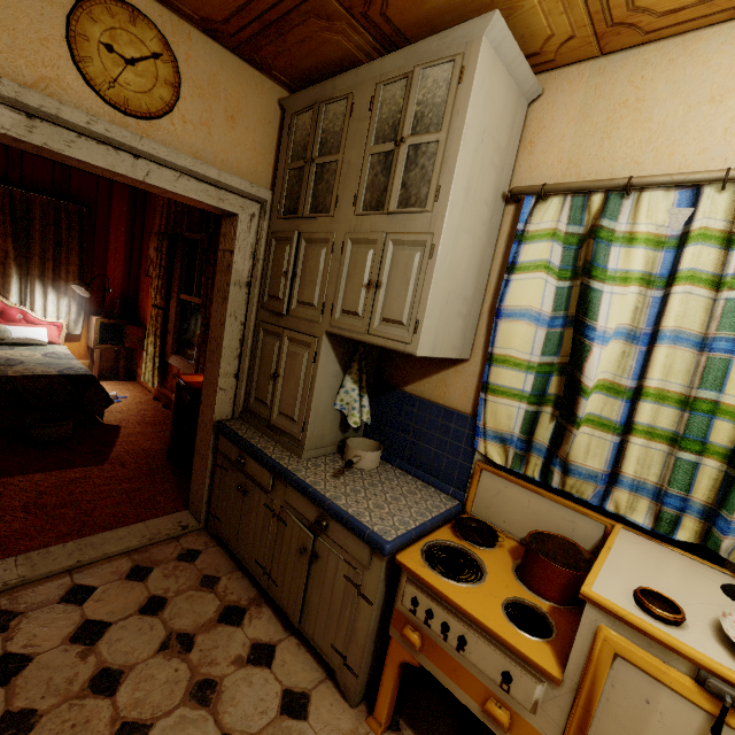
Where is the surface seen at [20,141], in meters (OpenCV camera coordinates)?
(-1.47, -0.96, 1.56)

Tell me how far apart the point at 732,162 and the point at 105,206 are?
21.1 feet

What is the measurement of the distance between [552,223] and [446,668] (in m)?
1.82

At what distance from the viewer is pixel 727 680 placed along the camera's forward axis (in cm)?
82

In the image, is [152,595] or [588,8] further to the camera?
[152,595]

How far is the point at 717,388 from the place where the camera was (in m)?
1.25

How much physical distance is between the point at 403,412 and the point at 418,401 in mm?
130

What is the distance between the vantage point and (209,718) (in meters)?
1.47

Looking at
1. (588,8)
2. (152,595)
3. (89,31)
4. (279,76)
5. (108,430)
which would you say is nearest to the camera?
(588,8)

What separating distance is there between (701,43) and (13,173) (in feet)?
20.9

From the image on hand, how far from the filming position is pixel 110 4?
161 centimetres

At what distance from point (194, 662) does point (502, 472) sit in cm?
166

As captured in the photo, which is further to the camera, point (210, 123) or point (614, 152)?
point (210, 123)

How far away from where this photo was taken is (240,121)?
2.12 m

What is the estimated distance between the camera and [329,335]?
200cm

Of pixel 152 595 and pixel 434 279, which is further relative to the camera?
pixel 152 595

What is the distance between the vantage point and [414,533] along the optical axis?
1.57 meters

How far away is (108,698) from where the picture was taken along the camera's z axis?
1.47 m

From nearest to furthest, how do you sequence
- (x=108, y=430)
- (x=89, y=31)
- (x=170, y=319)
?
(x=89, y=31) → (x=108, y=430) → (x=170, y=319)

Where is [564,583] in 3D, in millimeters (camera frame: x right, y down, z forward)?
(721, 792, 1345)

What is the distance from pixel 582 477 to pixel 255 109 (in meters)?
2.59

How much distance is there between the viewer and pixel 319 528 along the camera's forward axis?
1.74 metres

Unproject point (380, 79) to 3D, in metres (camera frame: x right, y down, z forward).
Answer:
(0.06, -1.35, 1.72)
